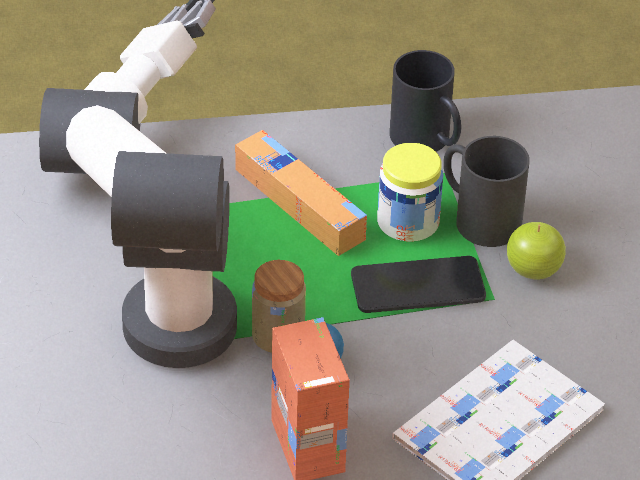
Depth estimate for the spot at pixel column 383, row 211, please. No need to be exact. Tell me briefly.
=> 2.8 metres from the camera.
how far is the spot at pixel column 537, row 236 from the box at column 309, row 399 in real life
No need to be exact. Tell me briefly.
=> Looks like 0.4 metres.
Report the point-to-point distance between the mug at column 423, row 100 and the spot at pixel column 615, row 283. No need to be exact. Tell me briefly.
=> That's roughly 0.3 metres.
